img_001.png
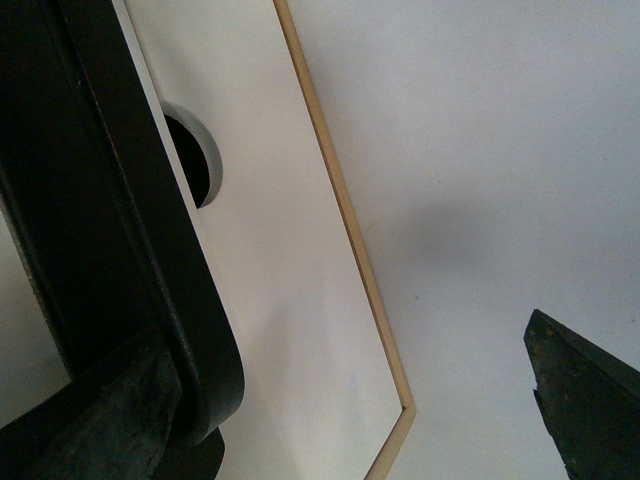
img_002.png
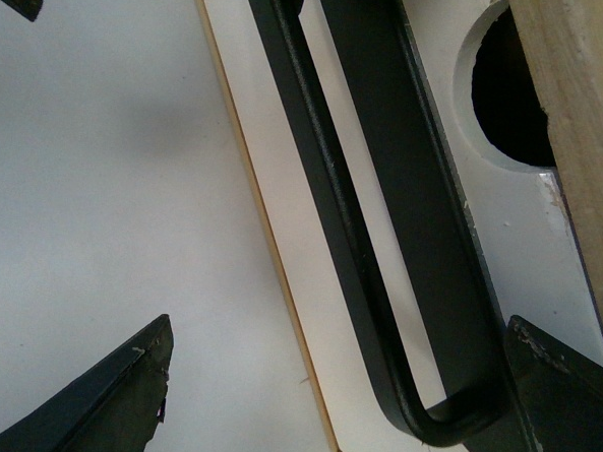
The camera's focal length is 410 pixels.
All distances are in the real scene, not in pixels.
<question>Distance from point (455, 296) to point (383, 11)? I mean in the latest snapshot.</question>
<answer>About 82 millimeters</answer>
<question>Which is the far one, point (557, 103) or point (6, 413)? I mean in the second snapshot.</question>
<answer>Point (6, 413)</answer>
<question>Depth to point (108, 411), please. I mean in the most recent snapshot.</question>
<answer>About 71 millimeters</answer>
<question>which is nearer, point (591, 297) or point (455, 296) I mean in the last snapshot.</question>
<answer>Point (591, 297)</answer>
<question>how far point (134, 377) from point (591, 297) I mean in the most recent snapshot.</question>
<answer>About 100 millimeters</answer>
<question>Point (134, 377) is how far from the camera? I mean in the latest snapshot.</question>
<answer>About 79 millimeters</answer>
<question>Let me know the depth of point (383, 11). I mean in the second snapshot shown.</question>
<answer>About 111 millimeters</answer>
